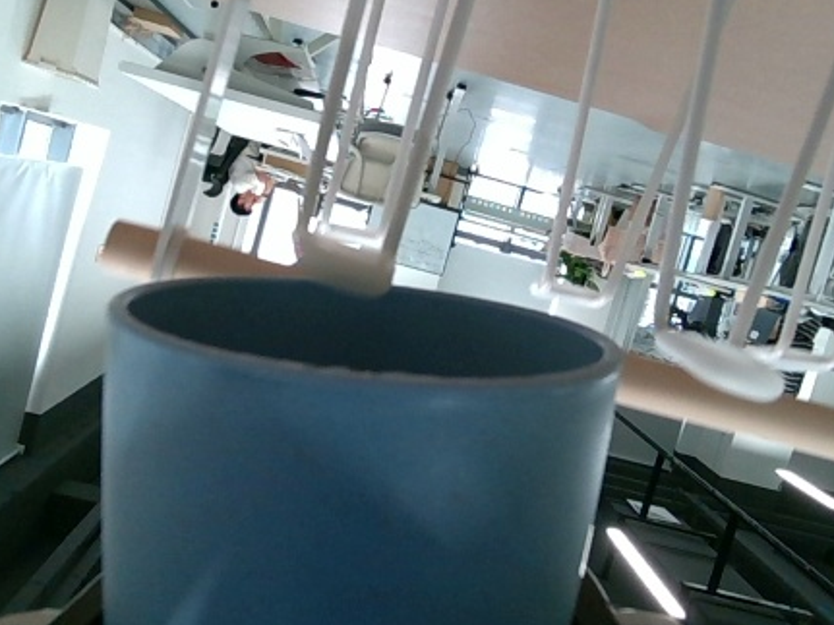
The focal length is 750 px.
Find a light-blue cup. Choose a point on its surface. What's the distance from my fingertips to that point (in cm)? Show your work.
Where the fingertips would meet: pixel (355, 547), depth ≈ 16.4 cm
Light-blue cup: pixel (351, 482), depth ≈ 8.5 cm
Forward = object depth - fingertip depth = 8.5 - 16.4 = -7.9 cm
Right of the fingertips ≈ 0.4 cm
Down from the fingertips ≈ -3.7 cm
Distance = √(forward² + right² + down²) = √((-7.9)² + 0.4² + (-3.7)²) = 8.7 cm
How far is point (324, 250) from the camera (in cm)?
13.9
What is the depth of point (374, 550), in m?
0.087
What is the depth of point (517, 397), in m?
0.089
